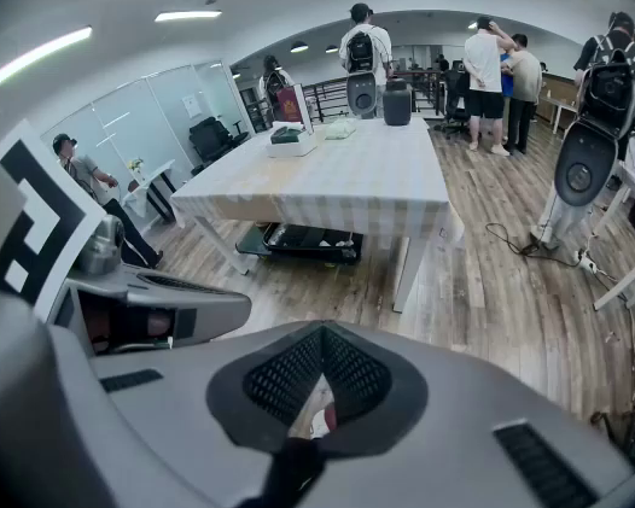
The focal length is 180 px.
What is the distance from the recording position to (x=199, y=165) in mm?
3183

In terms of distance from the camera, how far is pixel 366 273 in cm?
112.9

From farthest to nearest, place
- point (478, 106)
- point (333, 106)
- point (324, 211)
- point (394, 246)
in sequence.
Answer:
point (333, 106) > point (478, 106) > point (394, 246) > point (324, 211)

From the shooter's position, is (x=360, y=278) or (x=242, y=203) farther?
(x=360, y=278)

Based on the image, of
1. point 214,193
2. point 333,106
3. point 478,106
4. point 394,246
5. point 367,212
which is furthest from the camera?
point 333,106

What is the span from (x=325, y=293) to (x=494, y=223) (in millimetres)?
1408

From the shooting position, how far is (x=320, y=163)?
0.581 m

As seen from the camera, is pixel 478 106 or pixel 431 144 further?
pixel 478 106

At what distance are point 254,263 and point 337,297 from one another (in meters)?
0.732

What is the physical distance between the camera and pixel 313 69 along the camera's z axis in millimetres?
3274

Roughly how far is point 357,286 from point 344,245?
0.880ft

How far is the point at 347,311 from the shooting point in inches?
39.75

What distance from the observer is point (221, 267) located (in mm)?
1495

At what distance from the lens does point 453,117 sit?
1793mm

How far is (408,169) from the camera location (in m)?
0.438

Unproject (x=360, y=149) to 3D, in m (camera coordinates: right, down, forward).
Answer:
(0.158, -0.389, 0.598)

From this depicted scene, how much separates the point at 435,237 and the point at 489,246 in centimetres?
103.9

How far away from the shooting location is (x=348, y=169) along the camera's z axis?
0.510 metres

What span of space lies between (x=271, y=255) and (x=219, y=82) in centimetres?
486.9

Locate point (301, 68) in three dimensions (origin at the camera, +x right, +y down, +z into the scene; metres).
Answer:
(-0.491, -4.700, 3.283)

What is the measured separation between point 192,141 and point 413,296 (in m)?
4.252

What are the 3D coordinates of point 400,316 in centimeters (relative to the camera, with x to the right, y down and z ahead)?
(43.9, 34.6, 91.4)

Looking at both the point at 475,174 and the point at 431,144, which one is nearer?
the point at 431,144
